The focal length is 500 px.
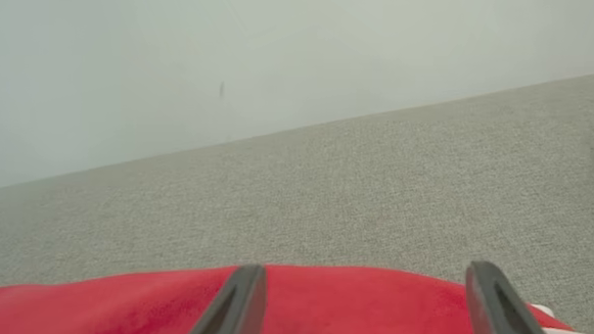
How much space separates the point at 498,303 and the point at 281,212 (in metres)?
0.251

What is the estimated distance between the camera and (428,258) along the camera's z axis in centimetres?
26.1

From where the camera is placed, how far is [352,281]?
0.641ft

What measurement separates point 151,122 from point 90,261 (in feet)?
1.128

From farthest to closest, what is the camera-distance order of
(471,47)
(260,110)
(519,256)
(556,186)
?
(260,110), (471,47), (556,186), (519,256)

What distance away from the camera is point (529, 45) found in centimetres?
58.3

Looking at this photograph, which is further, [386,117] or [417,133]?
[386,117]

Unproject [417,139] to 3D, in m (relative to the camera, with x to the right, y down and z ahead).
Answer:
(0.094, -0.022, 0.389)

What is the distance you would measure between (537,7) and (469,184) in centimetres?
35.5

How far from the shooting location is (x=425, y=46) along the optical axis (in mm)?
596

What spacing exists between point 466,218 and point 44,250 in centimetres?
28.4

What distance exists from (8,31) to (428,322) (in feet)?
2.006

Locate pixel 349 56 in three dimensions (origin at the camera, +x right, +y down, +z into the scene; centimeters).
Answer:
(6.3, -12.5, 60.8)

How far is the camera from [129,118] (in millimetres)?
662

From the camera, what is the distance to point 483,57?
59.4cm

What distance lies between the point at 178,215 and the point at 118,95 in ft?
1.078

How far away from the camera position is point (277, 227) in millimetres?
321

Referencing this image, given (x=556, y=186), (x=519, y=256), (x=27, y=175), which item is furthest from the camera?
(x=27, y=175)

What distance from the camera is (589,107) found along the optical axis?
0.378 meters

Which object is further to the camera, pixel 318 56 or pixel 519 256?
pixel 318 56

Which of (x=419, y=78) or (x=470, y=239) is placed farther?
(x=419, y=78)

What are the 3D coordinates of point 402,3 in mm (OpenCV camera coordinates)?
(118, -178, 579)

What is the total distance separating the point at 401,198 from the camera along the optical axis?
0.317 m
